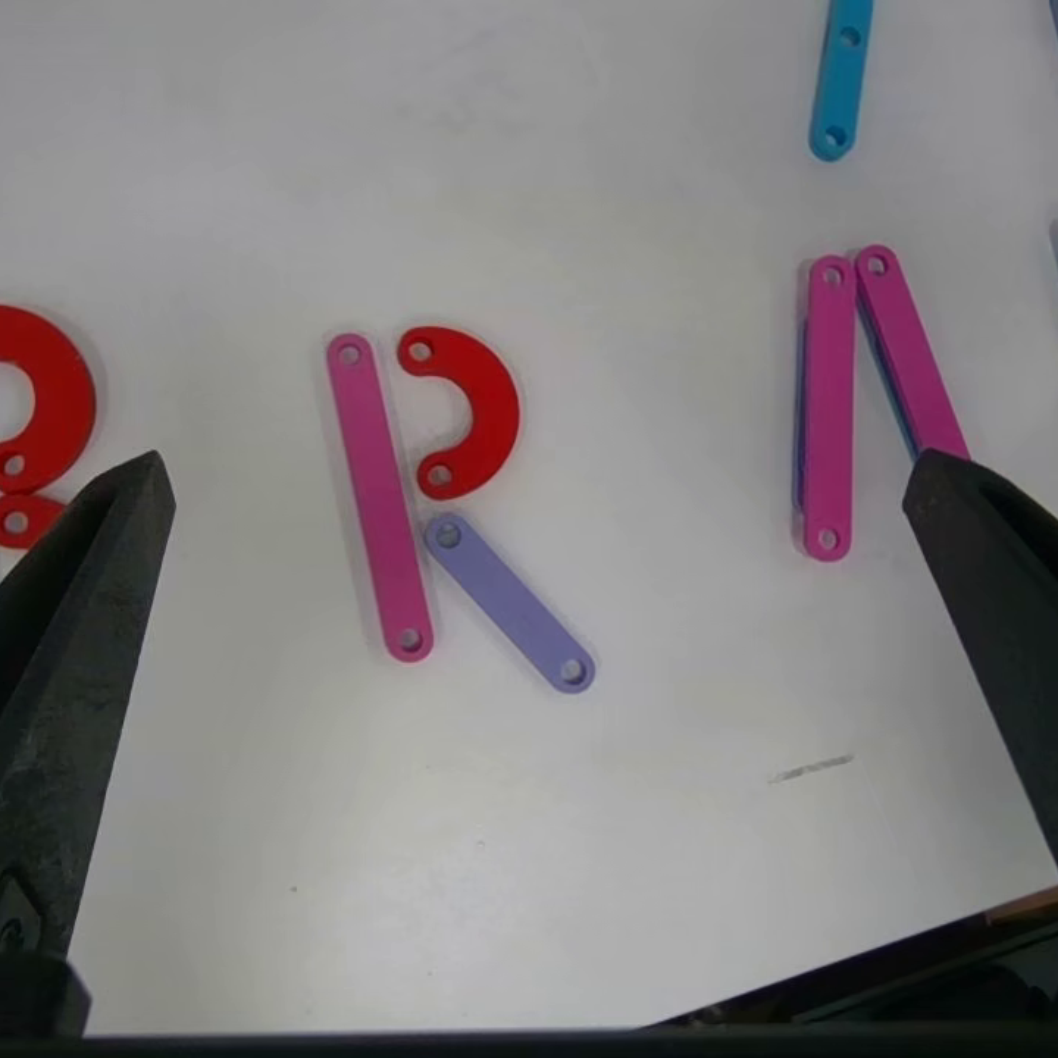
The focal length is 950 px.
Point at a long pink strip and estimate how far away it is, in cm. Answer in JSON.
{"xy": [833, 281], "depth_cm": 40.2}
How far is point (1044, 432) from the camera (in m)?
0.42
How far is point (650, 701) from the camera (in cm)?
37.4
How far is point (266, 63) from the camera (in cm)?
38.8
